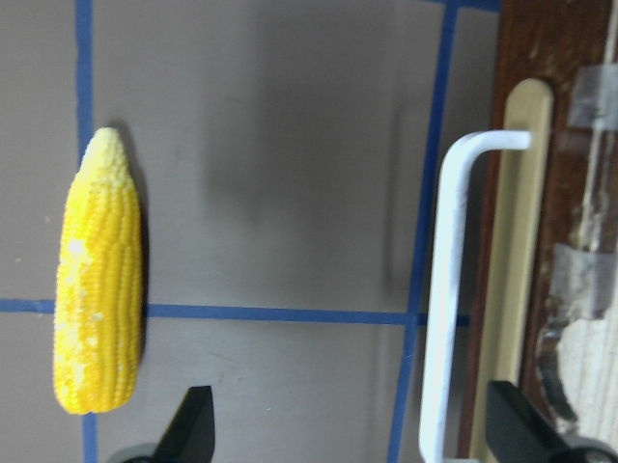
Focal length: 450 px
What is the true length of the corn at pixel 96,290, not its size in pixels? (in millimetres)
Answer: Looks like 185 mm.
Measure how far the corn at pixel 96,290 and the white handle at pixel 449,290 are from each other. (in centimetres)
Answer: That's roughly 20.8 cm.
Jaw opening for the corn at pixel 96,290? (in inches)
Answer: roughly 2.4 in
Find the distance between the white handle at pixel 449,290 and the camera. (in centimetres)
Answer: Approximately 19.3 cm.
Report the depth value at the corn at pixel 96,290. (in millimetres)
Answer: 274 mm or so.
